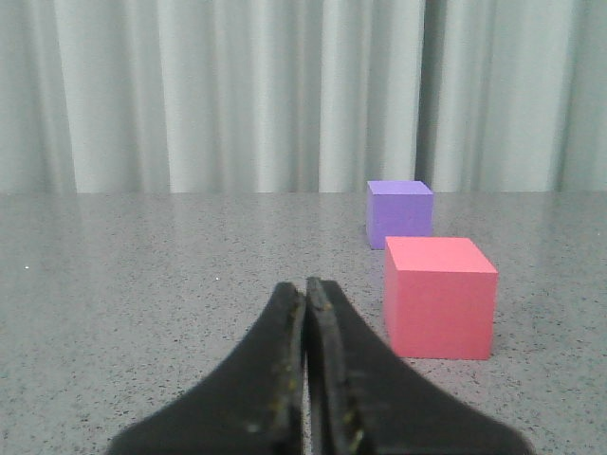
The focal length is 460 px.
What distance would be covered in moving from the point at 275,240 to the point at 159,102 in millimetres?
331

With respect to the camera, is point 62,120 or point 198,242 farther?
point 62,120

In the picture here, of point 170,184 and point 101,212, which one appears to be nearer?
point 101,212

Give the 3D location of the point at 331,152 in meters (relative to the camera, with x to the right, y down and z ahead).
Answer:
(0.041, -0.082, 0.705)

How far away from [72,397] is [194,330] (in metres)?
0.088

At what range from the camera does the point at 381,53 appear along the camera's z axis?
2.230 ft

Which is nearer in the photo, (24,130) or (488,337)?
(488,337)

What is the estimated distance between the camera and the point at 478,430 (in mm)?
60

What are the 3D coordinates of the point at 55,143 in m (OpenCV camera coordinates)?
(-0.383, -0.097, 0.722)

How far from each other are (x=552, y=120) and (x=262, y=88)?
0.427 m

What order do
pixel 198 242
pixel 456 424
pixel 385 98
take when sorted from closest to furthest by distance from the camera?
pixel 456 424
pixel 198 242
pixel 385 98

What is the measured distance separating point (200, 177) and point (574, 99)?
589 mm

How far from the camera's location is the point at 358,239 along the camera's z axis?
0.512 meters

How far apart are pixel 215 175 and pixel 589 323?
0.549 m

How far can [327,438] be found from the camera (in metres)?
0.079

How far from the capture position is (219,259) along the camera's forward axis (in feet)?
1.502

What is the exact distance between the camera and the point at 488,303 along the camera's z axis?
28.5 cm

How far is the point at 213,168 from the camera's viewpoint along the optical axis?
0.737 meters

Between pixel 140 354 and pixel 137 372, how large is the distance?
19 mm

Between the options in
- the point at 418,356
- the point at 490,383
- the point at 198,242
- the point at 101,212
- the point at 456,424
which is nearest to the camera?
the point at 456,424

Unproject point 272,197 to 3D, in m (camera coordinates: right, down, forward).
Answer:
(-0.047, -0.013, 0.693)

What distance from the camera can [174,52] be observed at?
2.184 ft

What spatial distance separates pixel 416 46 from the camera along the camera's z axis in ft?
2.164
